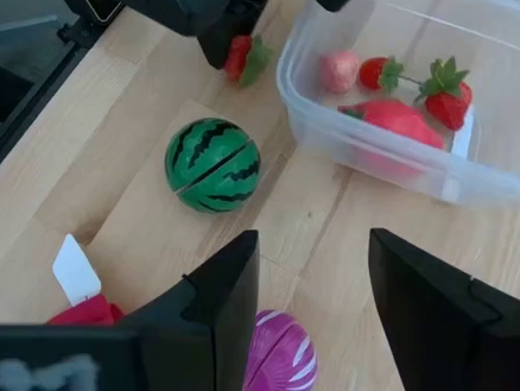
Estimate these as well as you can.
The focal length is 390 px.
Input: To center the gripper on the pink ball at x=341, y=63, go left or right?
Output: right
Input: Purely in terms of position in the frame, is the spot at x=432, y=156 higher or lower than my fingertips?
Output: higher
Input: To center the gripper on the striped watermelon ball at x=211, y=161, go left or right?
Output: left
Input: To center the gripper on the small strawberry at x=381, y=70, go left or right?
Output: right
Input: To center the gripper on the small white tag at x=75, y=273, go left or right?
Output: left
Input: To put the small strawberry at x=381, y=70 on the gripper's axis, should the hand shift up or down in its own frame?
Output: up
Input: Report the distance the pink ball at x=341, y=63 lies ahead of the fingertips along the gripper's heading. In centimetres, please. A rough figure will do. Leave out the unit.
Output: 19
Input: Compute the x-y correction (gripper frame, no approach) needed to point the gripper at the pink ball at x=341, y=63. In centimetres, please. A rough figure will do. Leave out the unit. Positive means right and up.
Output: [4, 4]
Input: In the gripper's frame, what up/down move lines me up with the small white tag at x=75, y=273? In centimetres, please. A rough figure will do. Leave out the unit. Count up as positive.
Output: -9
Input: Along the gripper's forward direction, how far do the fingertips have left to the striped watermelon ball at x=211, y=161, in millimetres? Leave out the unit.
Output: 118
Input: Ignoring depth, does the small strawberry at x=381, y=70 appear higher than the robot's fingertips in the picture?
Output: yes
